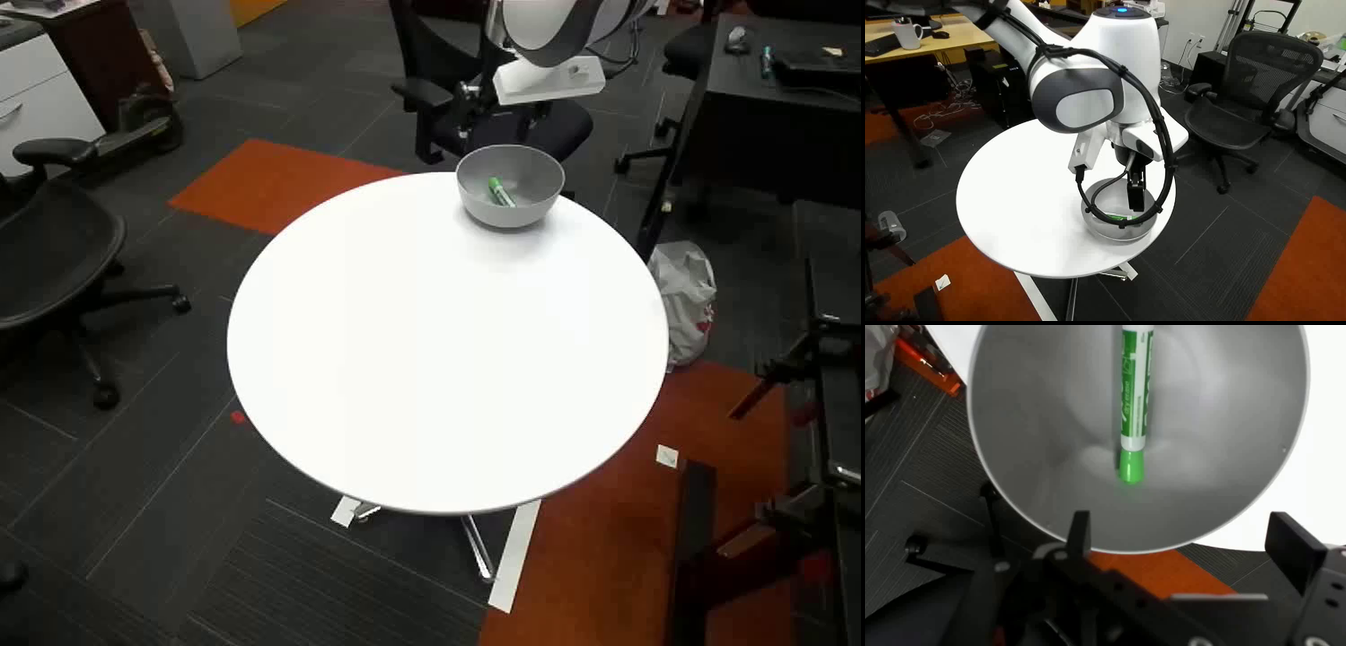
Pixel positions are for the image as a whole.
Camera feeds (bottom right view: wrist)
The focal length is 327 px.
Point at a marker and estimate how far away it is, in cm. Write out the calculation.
Pixel: (1136, 399)
Edges: (1121, 403), (1147, 404)
Apparent size = sqrt((1147 - 1121)^2 + (404 - 403)^2) = 26 px
True size ≈ 1.7 cm
Distance = focal length * true size / apparent size = 327 * 1.7 / 26 = 21.4 cm
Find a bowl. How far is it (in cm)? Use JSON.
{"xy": [1029, 436], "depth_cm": 20.5}
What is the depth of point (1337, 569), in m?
0.104
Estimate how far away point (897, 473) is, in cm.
109.7
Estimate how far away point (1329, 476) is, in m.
0.283
